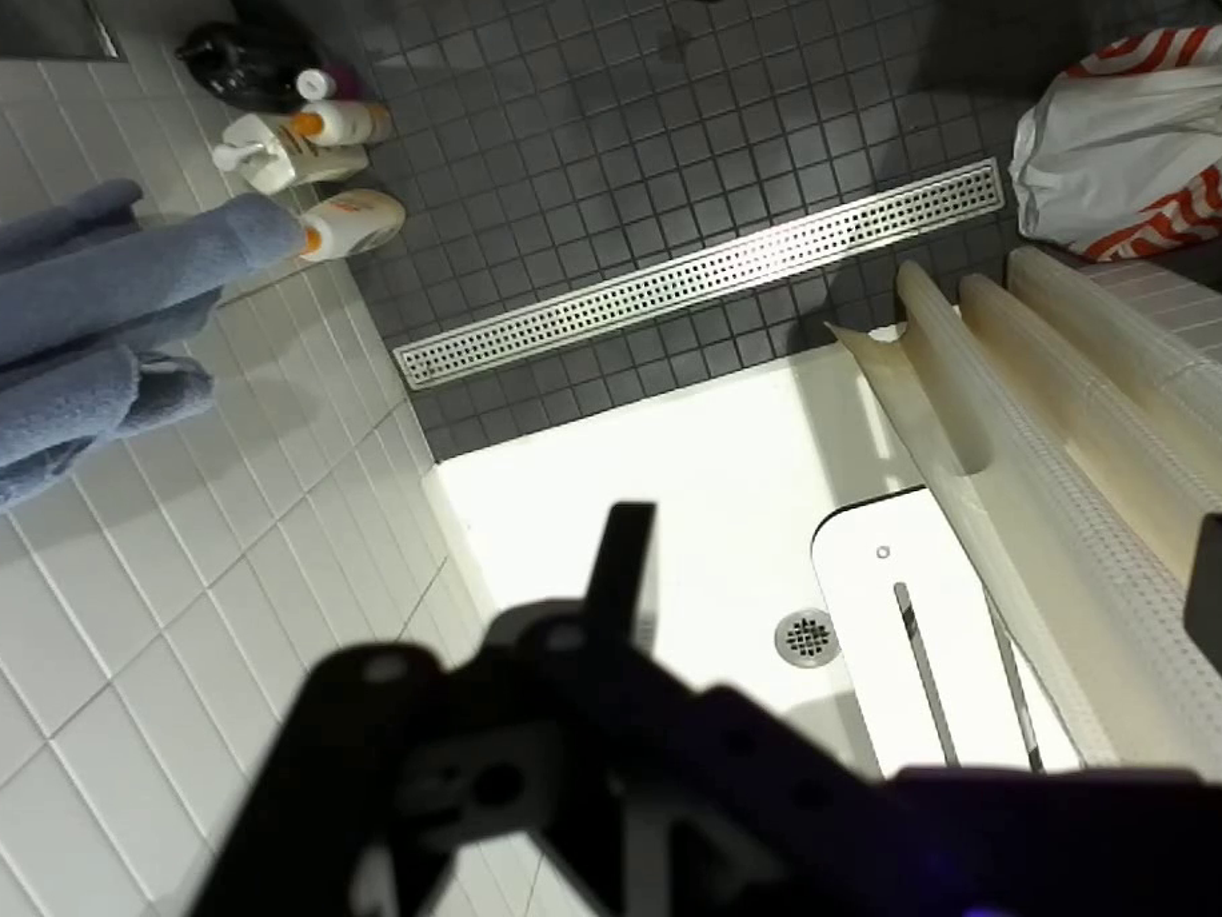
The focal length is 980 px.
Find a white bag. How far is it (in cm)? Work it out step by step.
Position in the image: (1142, 164)
Edge pixels: (1162, 30), (1215, 237)
Size in pixels = √((1215 − 1162)² + (237 − 30)²) = 214 px
Actual size ≈ 31.5 cm
Distance from the camera = focal length × actual size ÷ size in pixels = 980 × 31.5 ÷ 214 = 144.3 cm
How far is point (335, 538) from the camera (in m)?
1.30
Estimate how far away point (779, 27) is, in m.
1.48
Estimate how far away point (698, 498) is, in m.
1.75
